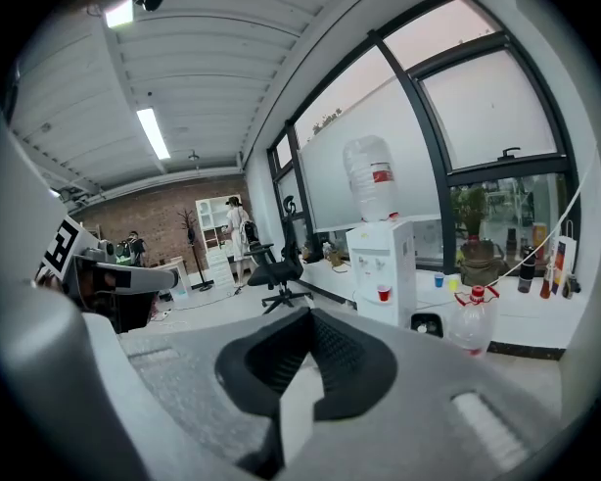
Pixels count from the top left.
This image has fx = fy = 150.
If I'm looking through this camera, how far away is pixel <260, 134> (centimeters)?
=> 232.4
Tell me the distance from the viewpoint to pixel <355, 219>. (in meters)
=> 1.541
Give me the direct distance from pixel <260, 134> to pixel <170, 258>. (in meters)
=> 3.264
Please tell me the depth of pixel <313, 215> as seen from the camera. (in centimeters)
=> 218.8
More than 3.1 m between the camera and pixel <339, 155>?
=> No.
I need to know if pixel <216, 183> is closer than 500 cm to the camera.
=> Yes.
